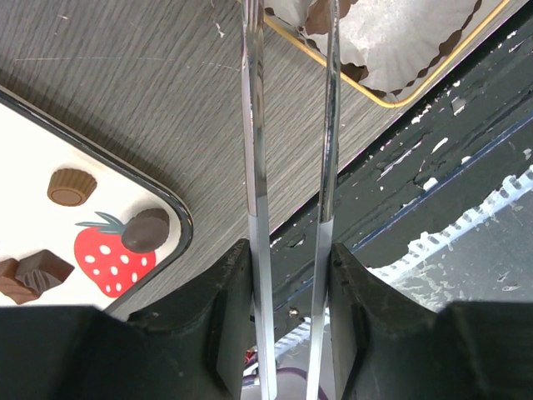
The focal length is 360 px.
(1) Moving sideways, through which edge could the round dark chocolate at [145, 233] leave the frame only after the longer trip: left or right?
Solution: Right.
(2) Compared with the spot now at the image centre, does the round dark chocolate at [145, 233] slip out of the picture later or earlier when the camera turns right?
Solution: Earlier.
